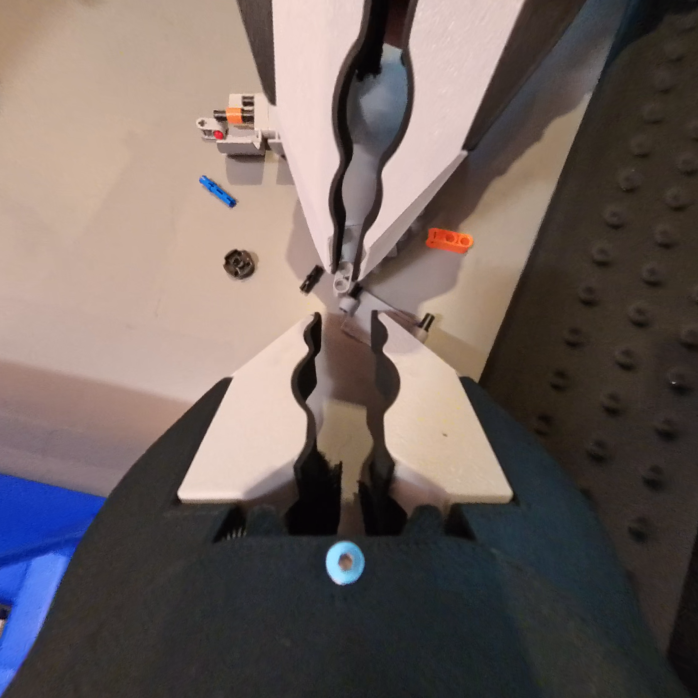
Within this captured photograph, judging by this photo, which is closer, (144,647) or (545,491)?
(144,647)

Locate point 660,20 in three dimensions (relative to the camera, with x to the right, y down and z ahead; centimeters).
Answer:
(17.4, -18.4, 17.3)

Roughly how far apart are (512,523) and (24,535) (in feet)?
0.464

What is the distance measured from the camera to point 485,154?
7.17 inches

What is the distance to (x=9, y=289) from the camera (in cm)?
17.1

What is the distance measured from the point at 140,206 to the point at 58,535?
165mm

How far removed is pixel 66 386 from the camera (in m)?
0.161

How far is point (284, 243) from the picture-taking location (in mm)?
174

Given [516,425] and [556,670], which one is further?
[516,425]

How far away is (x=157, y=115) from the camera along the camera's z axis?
0.622 feet

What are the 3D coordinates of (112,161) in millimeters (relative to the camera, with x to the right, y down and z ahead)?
(-141, -112, 184)

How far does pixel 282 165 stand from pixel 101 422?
171 millimetres

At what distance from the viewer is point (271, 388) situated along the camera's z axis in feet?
0.293

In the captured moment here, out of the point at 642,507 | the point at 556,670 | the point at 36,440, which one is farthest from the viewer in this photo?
the point at 36,440

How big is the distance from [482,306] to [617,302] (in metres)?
0.058

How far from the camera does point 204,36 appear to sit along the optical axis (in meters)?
0.200

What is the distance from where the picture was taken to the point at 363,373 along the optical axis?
6.34 inches

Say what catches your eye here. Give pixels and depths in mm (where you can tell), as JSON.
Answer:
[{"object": "black studded mat", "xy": [638, 297], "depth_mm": 145}, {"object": "orange beam", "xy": [449, 240], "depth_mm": 171}, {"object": "blue axle pin", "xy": [217, 191], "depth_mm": 174}, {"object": "grey block assembly", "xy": [238, 125], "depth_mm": 182}, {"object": "black peg", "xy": [425, 321], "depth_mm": 161}, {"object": "black pin", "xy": [356, 289]}]
